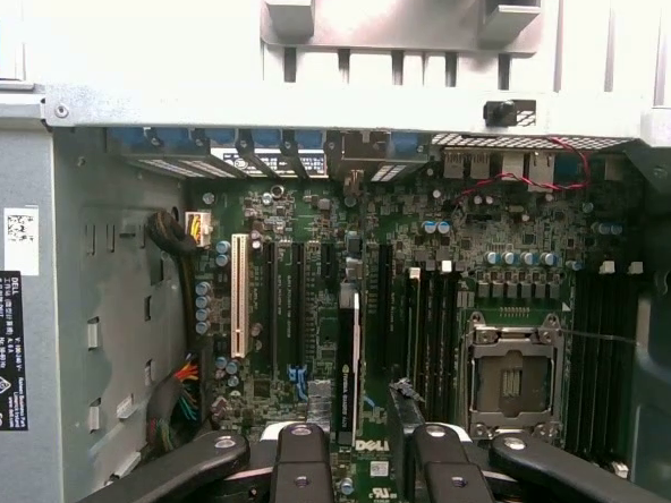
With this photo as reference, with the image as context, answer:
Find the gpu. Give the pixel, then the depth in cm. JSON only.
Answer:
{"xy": [355, 366], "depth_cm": 24.9}

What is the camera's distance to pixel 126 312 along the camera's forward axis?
23.4 cm

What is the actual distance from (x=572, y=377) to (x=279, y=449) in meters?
0.296

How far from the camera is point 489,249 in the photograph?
0.318 meters

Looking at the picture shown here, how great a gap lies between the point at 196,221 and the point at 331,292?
0.104 metres

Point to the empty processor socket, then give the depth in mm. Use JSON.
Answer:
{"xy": [511, 378], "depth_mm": 322}

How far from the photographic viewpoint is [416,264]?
1.047 feet

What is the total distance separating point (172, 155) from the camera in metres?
0.208

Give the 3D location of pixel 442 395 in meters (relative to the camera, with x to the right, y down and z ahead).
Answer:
(0.078, 0.105, 0.321)

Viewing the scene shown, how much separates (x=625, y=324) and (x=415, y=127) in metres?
0.259

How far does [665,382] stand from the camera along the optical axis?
29.4 cm

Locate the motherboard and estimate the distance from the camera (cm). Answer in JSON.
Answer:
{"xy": [477, 241], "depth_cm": 31.8}

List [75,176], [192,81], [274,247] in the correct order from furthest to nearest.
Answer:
[274,247], [75,176], [192,81]

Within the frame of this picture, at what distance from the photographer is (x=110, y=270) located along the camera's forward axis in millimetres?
216

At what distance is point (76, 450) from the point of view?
0.617 feet

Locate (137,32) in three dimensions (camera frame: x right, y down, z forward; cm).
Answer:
(-14.4, -15.9, 32.4)

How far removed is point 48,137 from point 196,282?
0.163 metres

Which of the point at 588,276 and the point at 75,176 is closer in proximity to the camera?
the point at 75,176

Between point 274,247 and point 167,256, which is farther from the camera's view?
point 274,247

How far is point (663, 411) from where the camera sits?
0.295m
